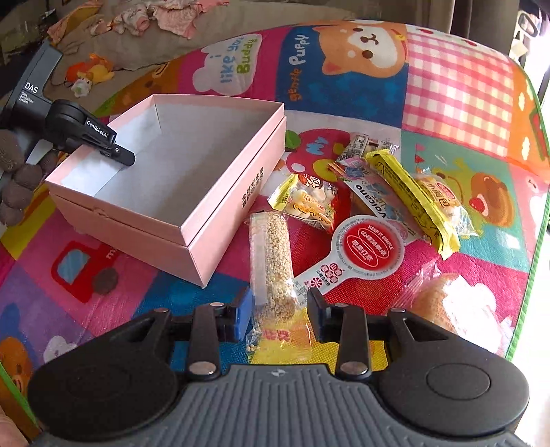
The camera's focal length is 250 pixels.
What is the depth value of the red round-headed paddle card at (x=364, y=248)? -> approximately 19.7 centimetres
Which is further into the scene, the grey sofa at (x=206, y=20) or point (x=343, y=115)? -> the grey sofa at (x=206, y=20)
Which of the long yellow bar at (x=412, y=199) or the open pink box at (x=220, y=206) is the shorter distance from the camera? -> the open pink box
